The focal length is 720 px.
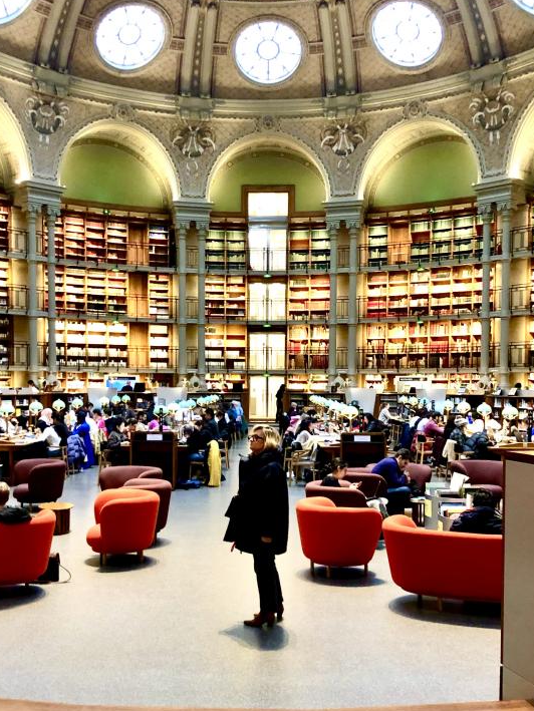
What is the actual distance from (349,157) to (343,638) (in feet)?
71.5

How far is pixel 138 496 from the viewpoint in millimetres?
6967

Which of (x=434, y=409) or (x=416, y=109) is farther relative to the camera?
(x=416, y=109)

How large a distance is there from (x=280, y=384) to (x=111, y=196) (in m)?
8.54

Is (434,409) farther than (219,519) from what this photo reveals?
Yes

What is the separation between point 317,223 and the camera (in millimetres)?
25495

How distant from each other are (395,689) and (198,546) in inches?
164

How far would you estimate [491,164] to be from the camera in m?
22.6

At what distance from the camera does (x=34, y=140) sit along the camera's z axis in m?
22.0

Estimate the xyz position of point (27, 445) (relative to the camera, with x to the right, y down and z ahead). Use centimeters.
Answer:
(-389, 147, 1151)

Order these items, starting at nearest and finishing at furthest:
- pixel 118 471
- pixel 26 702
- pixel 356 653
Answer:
pixel 26 702 < pixel 356 653 < pixel 118 471

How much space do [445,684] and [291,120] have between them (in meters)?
23.1

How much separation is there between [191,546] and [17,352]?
15.3 m

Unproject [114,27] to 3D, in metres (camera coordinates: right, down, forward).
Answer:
(-4.66, -9.95, 22.94)

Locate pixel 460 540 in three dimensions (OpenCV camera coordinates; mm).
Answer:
(1437, 1377, 5313)

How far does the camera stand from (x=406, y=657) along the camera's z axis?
14.7 feet

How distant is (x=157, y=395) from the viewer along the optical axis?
2171cm

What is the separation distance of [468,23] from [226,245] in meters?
9.89

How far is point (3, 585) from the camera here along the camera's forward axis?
5.71m

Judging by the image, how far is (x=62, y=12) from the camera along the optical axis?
842 inches

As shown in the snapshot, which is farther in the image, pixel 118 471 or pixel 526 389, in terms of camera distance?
pixel 526 389

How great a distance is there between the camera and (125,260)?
24385mm

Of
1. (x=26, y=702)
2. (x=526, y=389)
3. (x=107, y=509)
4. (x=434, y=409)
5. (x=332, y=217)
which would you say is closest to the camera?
(x=26, y=702)
